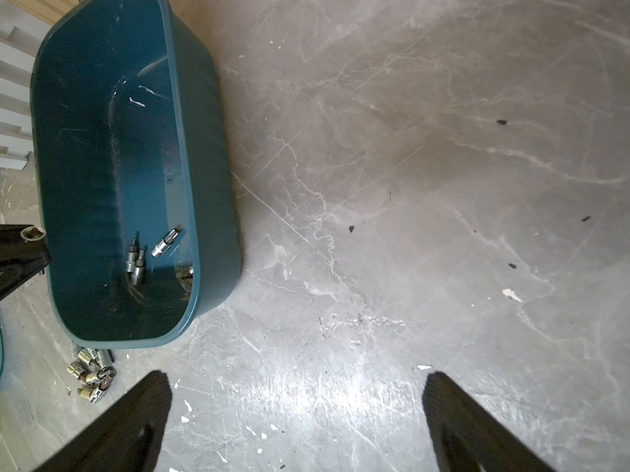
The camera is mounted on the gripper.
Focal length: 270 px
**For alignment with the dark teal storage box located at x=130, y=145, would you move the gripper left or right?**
left

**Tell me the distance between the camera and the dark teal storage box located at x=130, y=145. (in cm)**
28.2

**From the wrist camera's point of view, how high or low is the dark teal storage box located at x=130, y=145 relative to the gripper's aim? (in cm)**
up: 3.4

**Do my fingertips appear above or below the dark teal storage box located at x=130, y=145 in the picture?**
below

